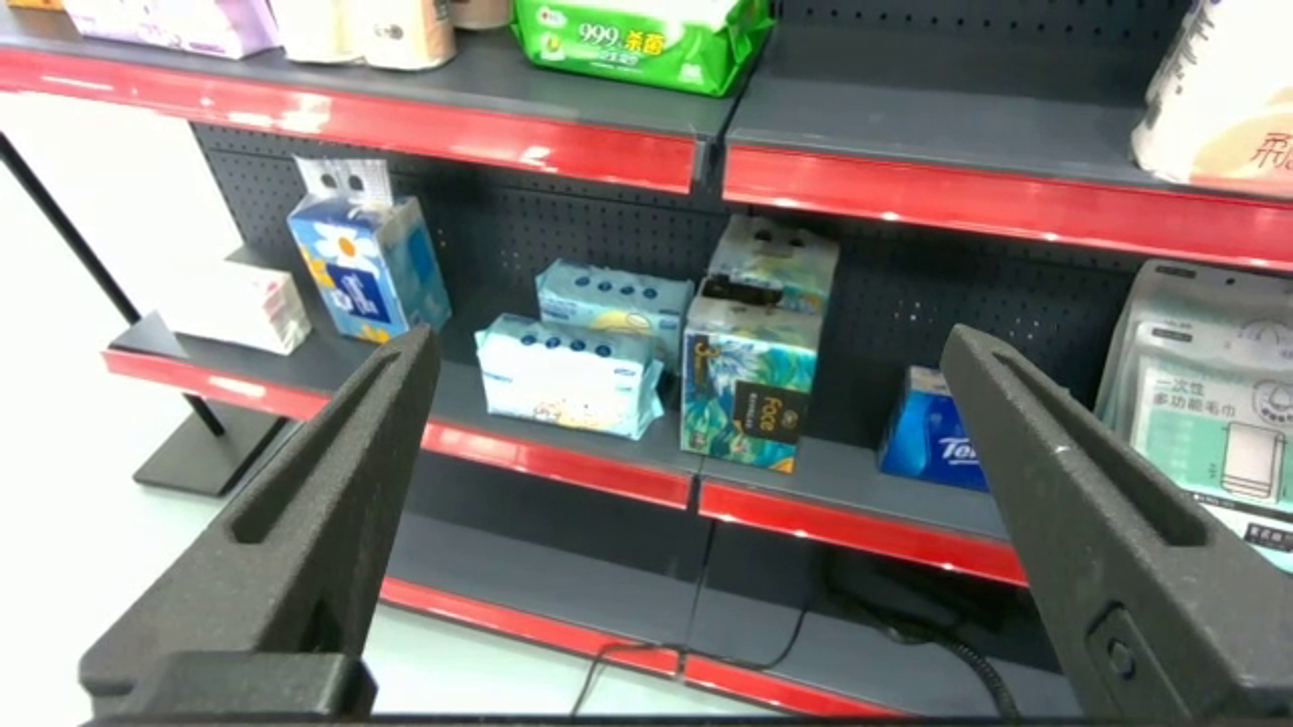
Q1. how wide would u say the light blue tissue box at (568,374) is
[millimeters]
A1. Just about 114 mm.

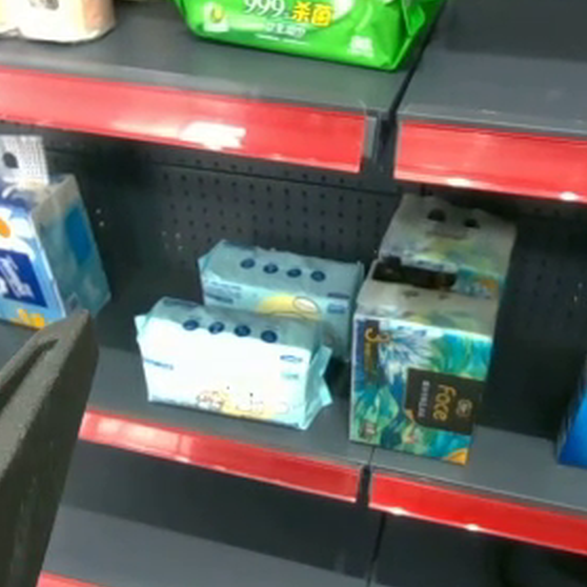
Q2. how wide would u say the teal box at (423,329) is
[millimeters]
A2. Just about 126 mm.

